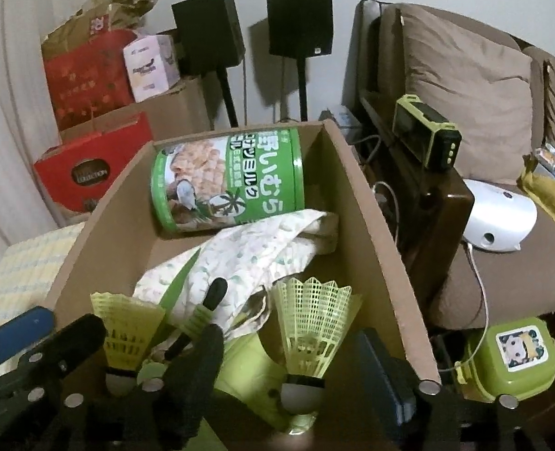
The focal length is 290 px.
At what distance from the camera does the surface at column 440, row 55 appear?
That's 58.1 centimetres.
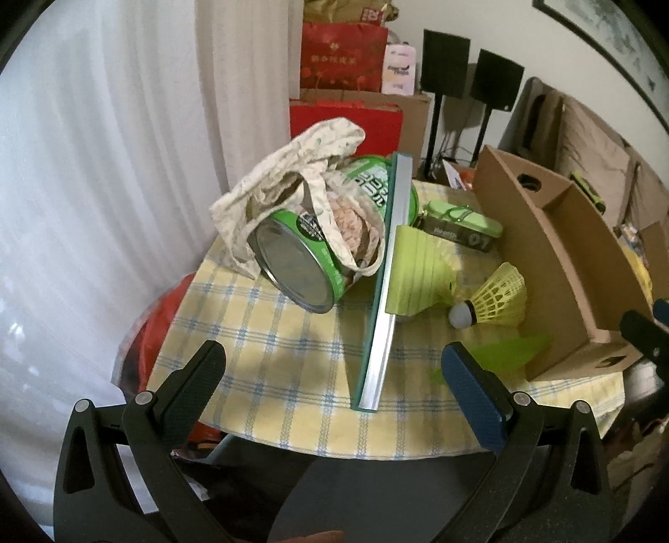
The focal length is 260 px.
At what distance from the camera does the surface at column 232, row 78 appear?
That's 31.0 centimetres.
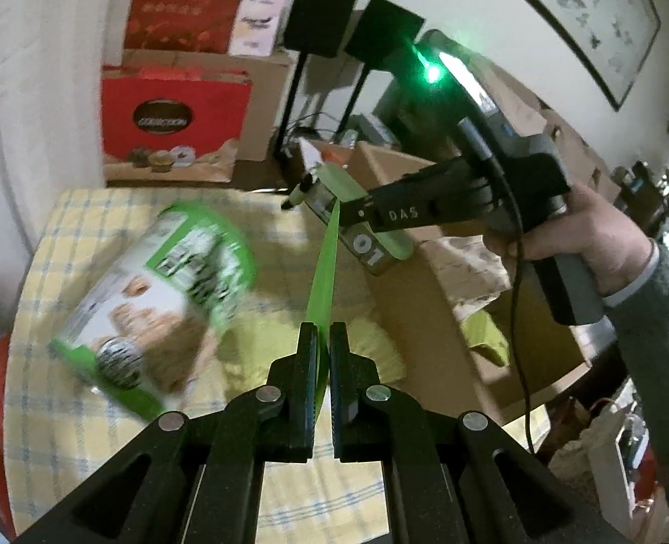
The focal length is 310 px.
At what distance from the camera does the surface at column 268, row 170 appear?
That's 72.3 centimetres.
